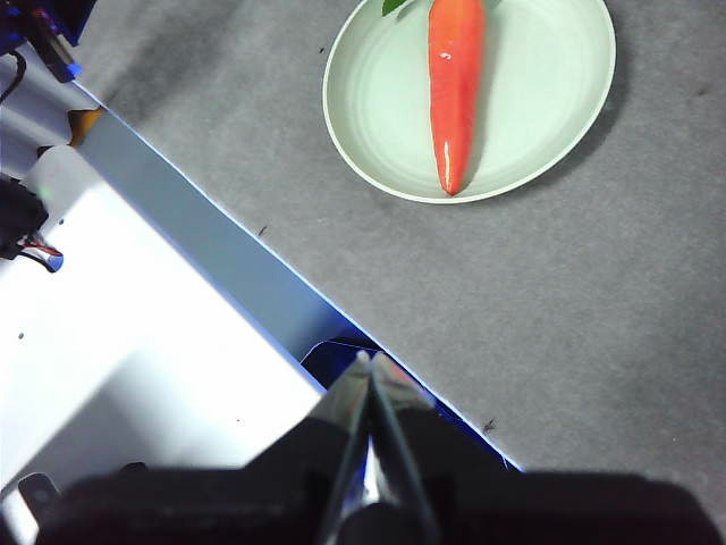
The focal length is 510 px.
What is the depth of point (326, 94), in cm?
38.5
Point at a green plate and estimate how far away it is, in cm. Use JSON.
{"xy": [543, 91], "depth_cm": 35.2}
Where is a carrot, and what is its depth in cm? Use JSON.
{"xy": [455, 86], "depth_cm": 34.0}
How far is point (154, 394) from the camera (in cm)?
39.0
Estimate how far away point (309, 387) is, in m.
0.35
